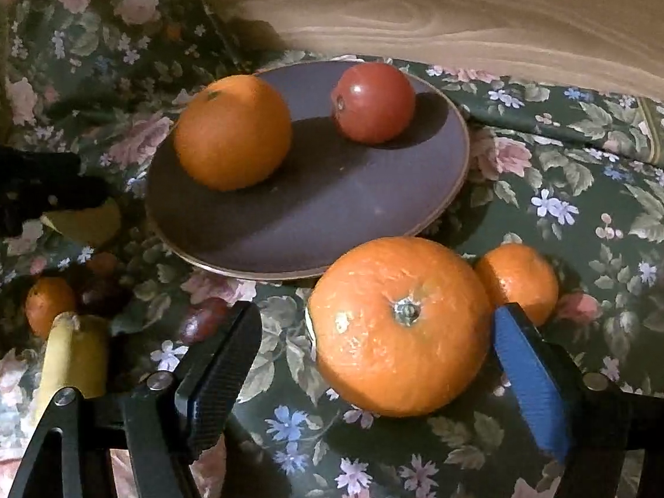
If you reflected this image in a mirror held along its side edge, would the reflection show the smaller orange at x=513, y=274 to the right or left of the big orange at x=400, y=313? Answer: left
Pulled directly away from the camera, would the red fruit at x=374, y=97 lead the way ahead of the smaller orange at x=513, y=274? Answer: yes
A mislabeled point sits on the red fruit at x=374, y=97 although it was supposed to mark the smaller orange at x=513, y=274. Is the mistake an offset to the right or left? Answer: left
